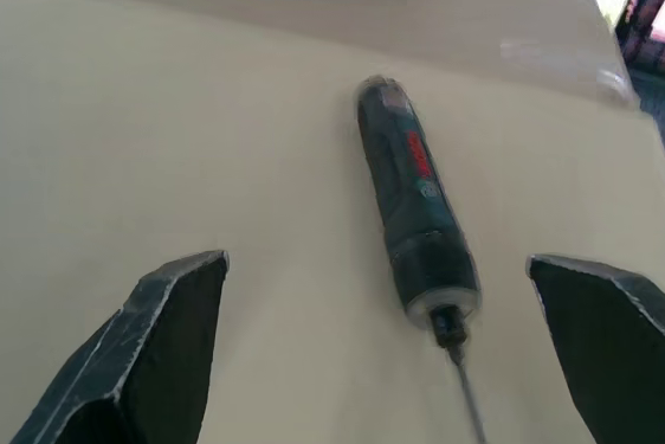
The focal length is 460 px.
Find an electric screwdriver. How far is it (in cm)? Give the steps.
Position in the image: (411, 210)
Endpoints: (392, 275), (472, 255)
Size in the image = sqrt((472 - 392)^2 + (275 - 255)^2) = 82 px
Physical size ≈ 3.6 cm
Distance = focal length * physical size / size in the image = 460 * 3.6 / 82 = 20.2 cm
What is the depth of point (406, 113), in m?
0.262
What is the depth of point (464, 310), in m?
0.194
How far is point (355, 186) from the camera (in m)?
0.263
